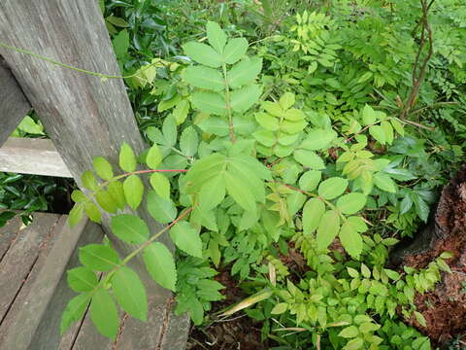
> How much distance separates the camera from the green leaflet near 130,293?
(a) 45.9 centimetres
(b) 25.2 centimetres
a
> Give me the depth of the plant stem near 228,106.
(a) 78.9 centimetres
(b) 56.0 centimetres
b
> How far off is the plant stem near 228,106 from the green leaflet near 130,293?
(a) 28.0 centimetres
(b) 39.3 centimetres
a
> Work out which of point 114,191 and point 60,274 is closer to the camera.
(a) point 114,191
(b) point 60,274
a
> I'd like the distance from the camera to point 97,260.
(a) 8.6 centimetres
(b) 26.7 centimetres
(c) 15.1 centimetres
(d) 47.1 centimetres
d
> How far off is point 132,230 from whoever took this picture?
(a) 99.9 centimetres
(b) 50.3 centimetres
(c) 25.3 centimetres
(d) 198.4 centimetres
b
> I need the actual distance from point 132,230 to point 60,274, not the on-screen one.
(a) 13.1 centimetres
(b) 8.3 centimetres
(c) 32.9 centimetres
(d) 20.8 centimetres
d
